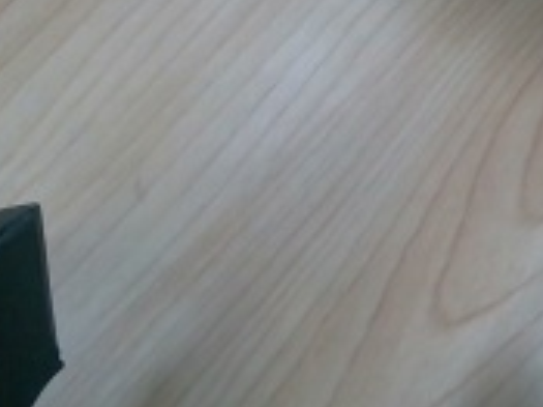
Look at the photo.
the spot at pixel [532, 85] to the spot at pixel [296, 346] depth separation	0.024 m
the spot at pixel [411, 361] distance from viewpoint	0.118 m
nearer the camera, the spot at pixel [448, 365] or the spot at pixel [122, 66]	the spot at pixel [448, 365]
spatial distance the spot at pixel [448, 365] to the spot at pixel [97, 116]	0.085 m
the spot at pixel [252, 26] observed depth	0.151 m
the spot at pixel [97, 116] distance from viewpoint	0.141 m
